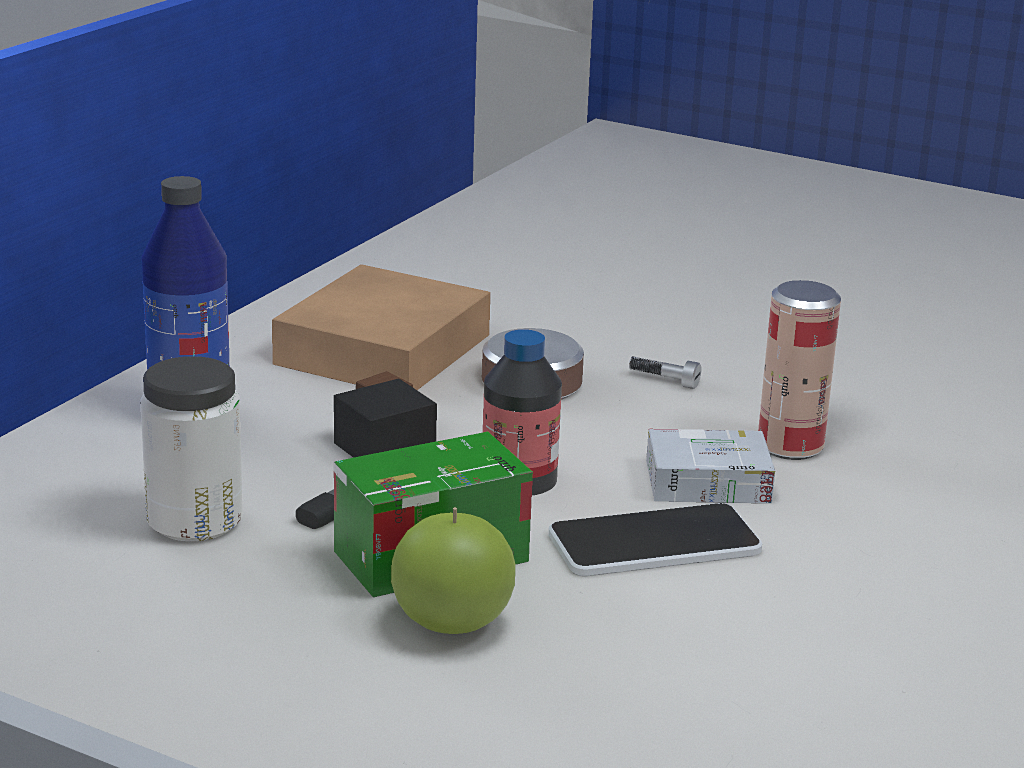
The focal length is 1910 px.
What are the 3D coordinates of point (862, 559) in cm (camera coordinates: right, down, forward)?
(25.0, 12.5, 136.2)

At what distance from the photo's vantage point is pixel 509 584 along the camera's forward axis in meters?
1.235

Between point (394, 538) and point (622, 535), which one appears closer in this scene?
point (394, 538)

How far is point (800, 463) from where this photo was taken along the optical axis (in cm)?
149.7

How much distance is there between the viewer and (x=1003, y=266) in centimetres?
191.2

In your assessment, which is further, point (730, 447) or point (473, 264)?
point (473, 264)

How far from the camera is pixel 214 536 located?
135.3 centimetres

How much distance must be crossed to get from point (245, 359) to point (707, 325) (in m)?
0.422

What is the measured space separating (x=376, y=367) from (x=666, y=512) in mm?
312

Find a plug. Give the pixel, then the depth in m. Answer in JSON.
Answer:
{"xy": [317, 511], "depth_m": 1.370}

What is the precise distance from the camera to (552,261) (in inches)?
74.07

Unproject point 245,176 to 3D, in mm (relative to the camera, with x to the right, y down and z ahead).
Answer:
(-282, -219, 2019)

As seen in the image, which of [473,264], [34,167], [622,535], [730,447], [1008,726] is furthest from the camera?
[473,264]

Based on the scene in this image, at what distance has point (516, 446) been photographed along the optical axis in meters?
1.414

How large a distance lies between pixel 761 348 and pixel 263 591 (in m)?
0.590

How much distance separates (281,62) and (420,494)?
880mm

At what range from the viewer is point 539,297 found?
1.794 meters

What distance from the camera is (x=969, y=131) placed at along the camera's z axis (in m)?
2.109
